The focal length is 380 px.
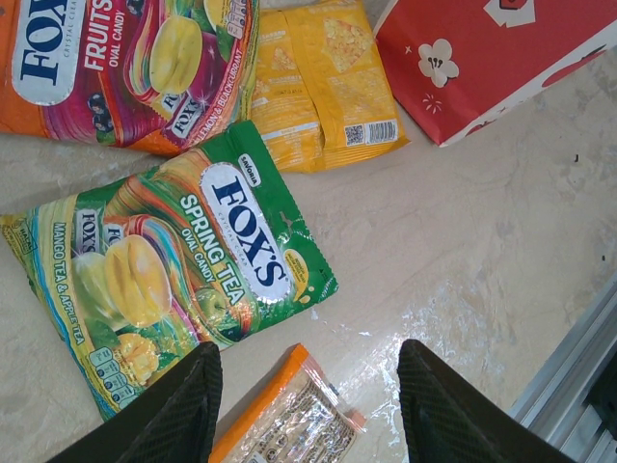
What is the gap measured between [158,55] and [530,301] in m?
0.378

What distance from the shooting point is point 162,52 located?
9.49 inches

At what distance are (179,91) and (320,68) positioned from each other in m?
0.115

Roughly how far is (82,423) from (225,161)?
181 mm

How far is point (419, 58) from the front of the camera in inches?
11.65

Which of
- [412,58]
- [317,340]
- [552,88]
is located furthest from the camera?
[552,88]

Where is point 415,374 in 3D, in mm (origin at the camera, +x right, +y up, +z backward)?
(24, -32, -82)

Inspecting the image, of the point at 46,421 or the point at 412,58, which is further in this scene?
the point at 412,58

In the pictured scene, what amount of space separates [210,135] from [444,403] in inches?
9.10

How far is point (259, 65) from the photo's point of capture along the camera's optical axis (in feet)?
0.932

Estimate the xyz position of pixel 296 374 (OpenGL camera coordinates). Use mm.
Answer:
(-6, -101, -260)

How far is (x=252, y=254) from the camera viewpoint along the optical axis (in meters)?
0.247

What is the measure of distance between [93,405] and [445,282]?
27.7cm

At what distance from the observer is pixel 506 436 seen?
5.5 centimetres

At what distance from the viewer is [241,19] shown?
0.859 feet

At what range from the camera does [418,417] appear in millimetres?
81

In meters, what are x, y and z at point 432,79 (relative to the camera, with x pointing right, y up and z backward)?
(0.102, 0.119, -0.298)

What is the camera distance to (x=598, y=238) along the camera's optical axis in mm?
406

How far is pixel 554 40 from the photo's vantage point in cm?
22.4

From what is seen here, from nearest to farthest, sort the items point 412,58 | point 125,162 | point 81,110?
point 81,110 < point 125,162 < point 412,58

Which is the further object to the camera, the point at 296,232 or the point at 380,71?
the point at 380,71

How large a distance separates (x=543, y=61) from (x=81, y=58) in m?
0.289
